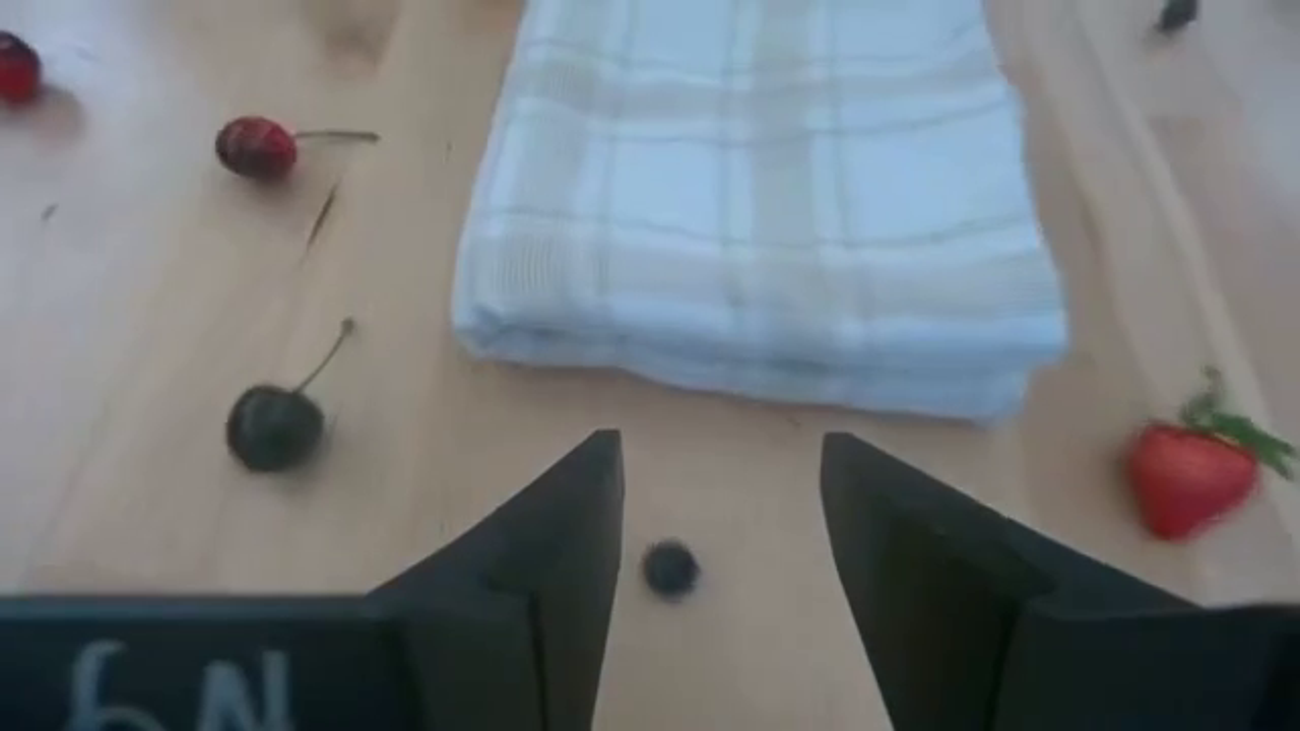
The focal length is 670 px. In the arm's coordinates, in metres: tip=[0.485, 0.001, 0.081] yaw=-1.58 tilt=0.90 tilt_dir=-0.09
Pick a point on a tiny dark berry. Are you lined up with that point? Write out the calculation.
Tiny dark berry: at (671, 569)
Where the gripper would land, going straight down: (659, 588)
Error right in the picture ≈ 0.004 m
Error up in the picture ≈ 0.004 m
Picture right, in the arm's axes = (cos(yaw), sin(yaw)) = (cos(-1.58), sin(-1.58)) = (-0.009, -1.000)
Picture up, in the arm's axes = (-sin(yaw), cos(yaw)) = (1.000, -0.009)
Move = error right · picture right + error up · picture up = 0.004 · (-0.009, -1.000) + 0.004 · (1.000, -0.009) = (0.004, -0.004) m
Target = tip + move = (0.485, 0.001) + (0.004, -0.004) = (0.489, -0.003) m
Distance to move = √(0.004² + (-0.004)²) = 0.006 m
Lined up (within 0.02 m)? 0.006 < 0.02, so yes
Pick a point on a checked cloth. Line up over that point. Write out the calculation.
Checked cloth: at (762, 193)
Where the gripper would land, going straight down: (659, 588)
Error right in the picture ≈ 0.027 m
Error up in the picture ≈ 0.105 m
Picture right, in the arm's axes = (cos(yaw), sin(yaw)) = (cos(-1.58), sin(-1.58)) = (-0.009, -1.000)
Picture up, in the arm's axes = (-sin(yaw), cos(yaw)) = (1.000, -0.009)
Move = error right · picture right + error up · picture up = 0.027 · (-0.009, -1.000) + 0.105 · (1.000, -0.009) = (0.105, -0.028) m
Target = tip + move = (0.485, 0.001) + (0.105, -0.028) = (0.590, -0.027) m
Distance to move = √(0.105² + (-0.028)²) = 0.109 m
Lined up before moving (within 0.02 m)? 0.109 ≥ 0.02, so no
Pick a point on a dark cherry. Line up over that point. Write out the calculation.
Dark cherry: at (275, 429)
Where the gripper would land, going straight down: (659, 588)
Error right in the picture ≈ -0.103 m
Error up in the picture ≈ 0.034 m
Picture right, in the arm's axes = (cos(yaw), sin(yaw)) = (cos(-1.58), sin(-1.58)) = (-0.009, -1.000)
Picture up, in the arm's axes = (-sin(yaw), cos(yaw)) = (1.000, -0.009)
Move = error right · picture right + error up · picture up = -0.103 · (-0.009, -1.000) + 0.034 · (1.000, -0.009) = (0.035, 0.103) m
Target = tip + move = (0.485, 0.001) + (0.035, 0.103) = (0.520, 0.104) m
Distance to move = √(0.035² + 0.103²) = 0.109 m
Lined up before moving (within 0.02 m)? 0.109 ≥ 0.02, so no
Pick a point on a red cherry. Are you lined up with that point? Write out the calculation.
Red cherry: at (254, 143)
Where the gripper would land, going straight down: (659, 588)
Error right in the picture ≈ -0.137 m
Error up in the picture ≈ 0.135 m
Picture right, in the arm's axes = (cos(yaw), sin(yaw)) = (cos(-1.58), sin(-1.58)) = (-0.009, -1.000)
Picture up, in the arm's axes = (-sin(yaw), cos(yaw)) = (1.000, -0.009)
Move = error right · picture right + error up · picture up = -0.137 · (-0.009, -1.000) + 0.135 · (1.000, -0.009) = (0.136, 0.136) m
Target = tip + move = (0.485, 0.001) + (0.136, 0.136) = (0.621, 0.137) m
Distance to move = √(0.136² + 0.136²) = 0.192 m
Lined up (within 0.02 m)? 0.192 ≥ 0.02, so no
